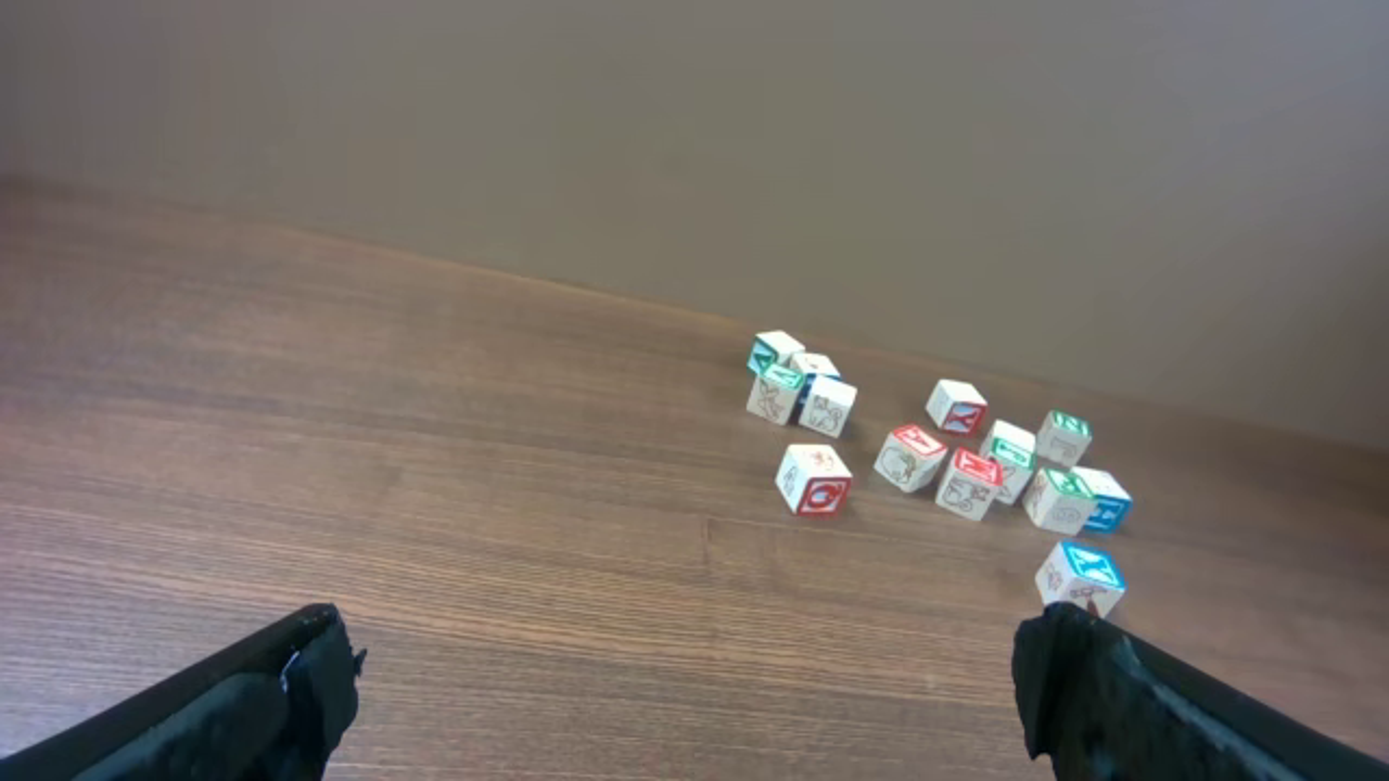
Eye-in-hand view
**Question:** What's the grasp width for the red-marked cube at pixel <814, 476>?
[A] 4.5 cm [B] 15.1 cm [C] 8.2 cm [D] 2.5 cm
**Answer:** A

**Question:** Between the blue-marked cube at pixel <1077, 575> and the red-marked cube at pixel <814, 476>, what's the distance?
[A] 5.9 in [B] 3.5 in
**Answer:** A

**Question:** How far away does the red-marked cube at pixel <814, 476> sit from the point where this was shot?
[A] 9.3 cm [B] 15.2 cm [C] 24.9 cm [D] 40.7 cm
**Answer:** D

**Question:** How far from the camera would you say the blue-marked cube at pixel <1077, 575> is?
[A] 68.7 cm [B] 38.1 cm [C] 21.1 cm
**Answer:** B

